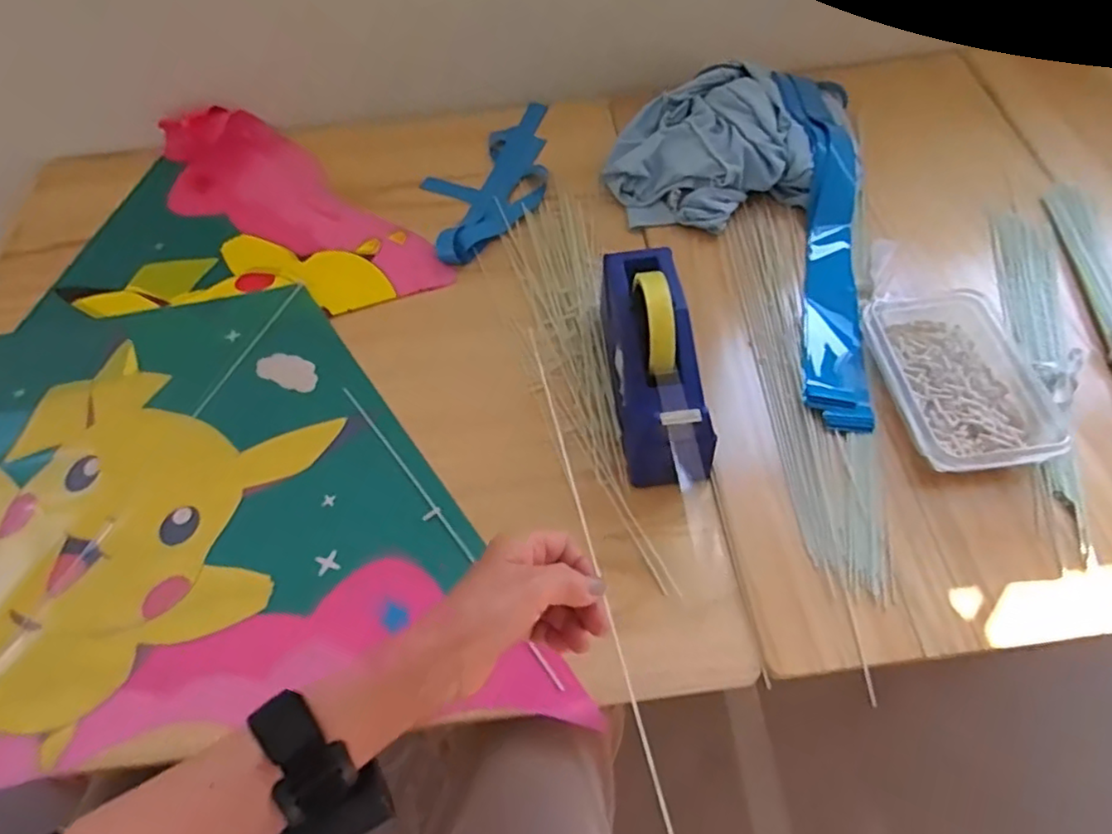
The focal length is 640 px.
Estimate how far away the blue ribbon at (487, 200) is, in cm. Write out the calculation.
Opposite edges: (544, 105), (445, 263)
Real size ≈ 23.0 cm
Size in pixels = sqrt((544 - 445)^2 + (263 - 105)^2) = 186 px
Distance = focal length * real size / size in pixels = 640 * 23.0 / 186 = 79.1 cm
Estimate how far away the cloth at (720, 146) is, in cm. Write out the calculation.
Opposite edges: (603, 166), (812, 165)
Real size ≈ 25.1 cm
Size in pixels = sqrt((812 - 603)^2 + (166 - 165)^2) = 209 px
Distance = focal length * real size / size in pixels = 640 * 25.1 / 209 = 76.9 cm
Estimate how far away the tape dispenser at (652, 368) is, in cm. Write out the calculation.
Opposite edges: (636, 250), (683, 490)
Real size ≈ 21.5 cm
Size in pixels = sqrt((683 - 636)^2 + (490 - 250)^2) = 245 px
Distance = focal length * real size / size in pixels = 640 * 21.5 / 245 = 56.2 cm
